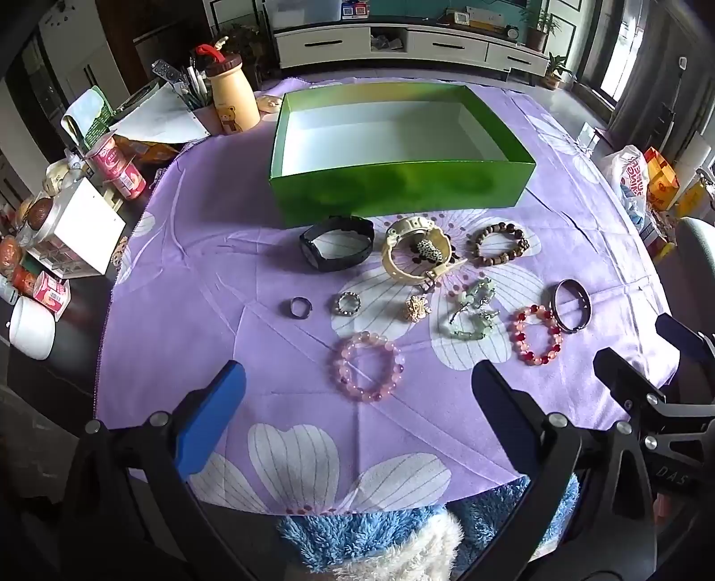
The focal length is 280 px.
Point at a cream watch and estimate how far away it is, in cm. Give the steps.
Position in the image: (415, 225)
Opposite edges: (391, 224), (437, 278)
Apparent span = √((437 − 391)² + (278 − 224)²) = 71 px
True span ≈ 6.3 cm
Distance from the camera = focal length × true span ÷ apparent span = 280 × 6.3 ÷ 71 = 24.8 cm
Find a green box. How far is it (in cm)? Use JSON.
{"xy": [366, 150], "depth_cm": 34.5}
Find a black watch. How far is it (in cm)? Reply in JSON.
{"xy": [336, 222], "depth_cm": 27.5}
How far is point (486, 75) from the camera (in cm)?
147.8
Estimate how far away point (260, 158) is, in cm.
35.2
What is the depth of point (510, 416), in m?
0.07
